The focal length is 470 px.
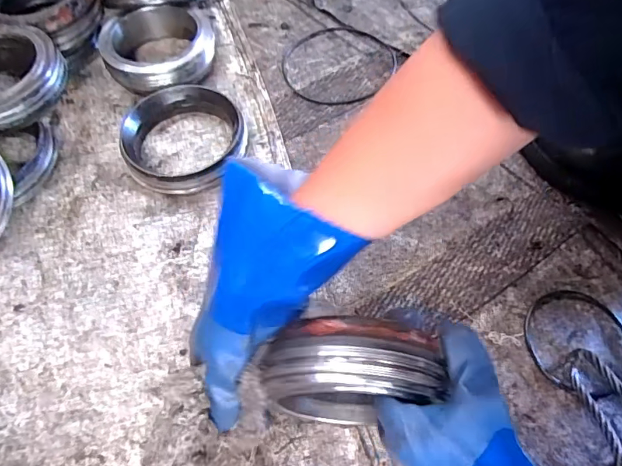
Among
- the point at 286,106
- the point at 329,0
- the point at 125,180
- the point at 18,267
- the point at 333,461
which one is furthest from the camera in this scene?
the point at 329,0

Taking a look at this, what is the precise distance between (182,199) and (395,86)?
367mm

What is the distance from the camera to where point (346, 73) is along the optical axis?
2.239 feet

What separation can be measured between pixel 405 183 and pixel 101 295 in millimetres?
376

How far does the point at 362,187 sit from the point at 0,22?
0.592 meters

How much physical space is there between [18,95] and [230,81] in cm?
26.5

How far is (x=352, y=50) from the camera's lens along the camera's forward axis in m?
0.707

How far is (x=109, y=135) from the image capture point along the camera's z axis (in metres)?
0.625

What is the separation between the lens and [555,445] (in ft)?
1.439

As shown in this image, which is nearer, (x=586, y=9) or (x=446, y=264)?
(x=586, y=9)

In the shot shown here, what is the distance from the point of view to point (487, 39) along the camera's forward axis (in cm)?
22.3

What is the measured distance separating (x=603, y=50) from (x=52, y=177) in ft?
1.962

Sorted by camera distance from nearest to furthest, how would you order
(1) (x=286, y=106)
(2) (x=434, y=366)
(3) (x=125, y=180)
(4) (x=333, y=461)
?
1. (2) (x=434, y=366)
2. (4) (x=333, y=461)
3. (3) (x=125, y=180)
4. (1) (x=286, y=106)

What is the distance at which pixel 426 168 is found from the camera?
0.280m

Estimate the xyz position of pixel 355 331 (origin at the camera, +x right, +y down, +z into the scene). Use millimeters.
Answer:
(32, 71, 336)

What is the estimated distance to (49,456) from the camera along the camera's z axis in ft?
1.415

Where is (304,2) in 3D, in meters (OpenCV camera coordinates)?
(-0.010, -0.377, 0.765)

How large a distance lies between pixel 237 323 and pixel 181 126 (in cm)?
37.6

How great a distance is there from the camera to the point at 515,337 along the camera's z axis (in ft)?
1.604

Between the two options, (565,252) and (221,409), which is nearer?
(221,409)

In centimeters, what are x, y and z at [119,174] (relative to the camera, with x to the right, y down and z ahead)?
(-24.4, -7.5, 59.5)

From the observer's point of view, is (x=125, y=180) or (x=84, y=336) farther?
(x=125, y=180)

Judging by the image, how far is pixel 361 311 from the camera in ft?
1.642
